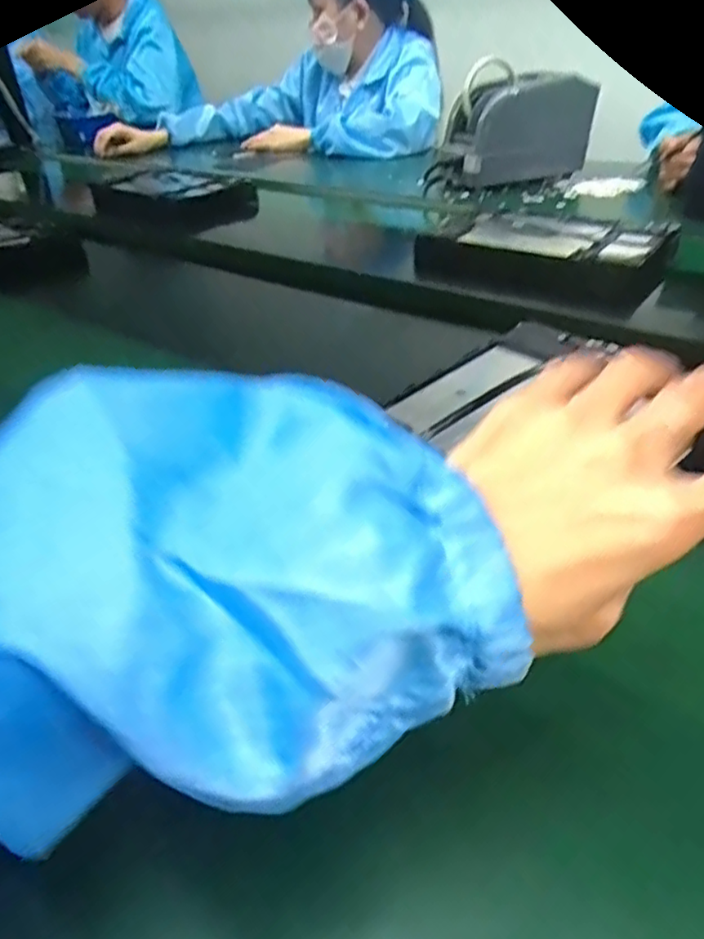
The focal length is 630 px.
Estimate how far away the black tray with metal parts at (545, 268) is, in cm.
70.1
